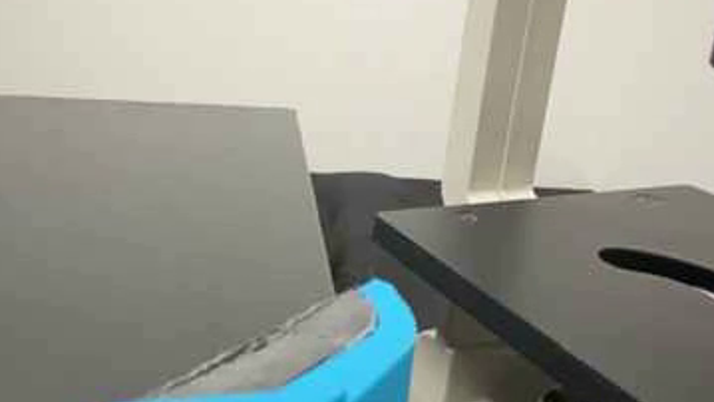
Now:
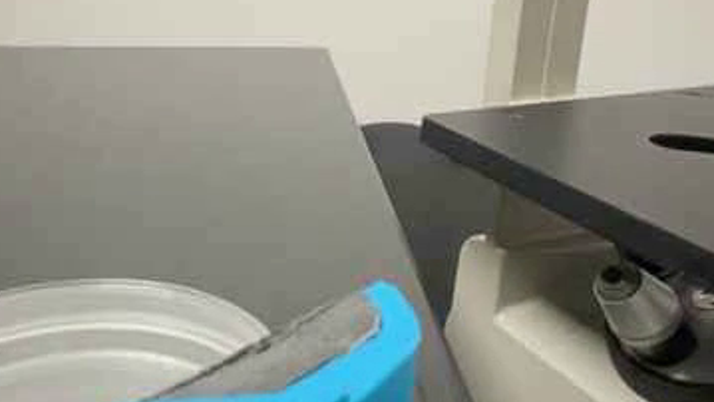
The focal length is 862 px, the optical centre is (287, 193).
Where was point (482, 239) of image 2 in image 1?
[433, 335]
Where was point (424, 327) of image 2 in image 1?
out of view
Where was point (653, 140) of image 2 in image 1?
[602, 255]
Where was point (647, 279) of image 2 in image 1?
out of view
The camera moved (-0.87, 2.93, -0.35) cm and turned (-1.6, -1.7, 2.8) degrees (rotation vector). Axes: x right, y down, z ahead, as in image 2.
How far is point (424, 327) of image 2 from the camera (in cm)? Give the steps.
In image 1: out of view, so can't triangulate
Depth by eye ≈ 24.0 cm
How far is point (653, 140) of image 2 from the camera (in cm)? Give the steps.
In image 1: (602, 255)
Lens distortion: small
Corrected for the turn = (602, 255) rotated by (1.6, 1.7, -2.8) degrees = (633, 215)
Shift in y = 215 - 140 = 75 px
Pixels from centre = 215 - 193 = 22 px
Depth = (focal length × move down - pixels from centre × move ahead) / shift = (862 × 2.93 - 22 × (-0.35)) / 75 = (2525.66 - (-7.7)) / 75 = 2533.36 / 75 = 33.8 cm
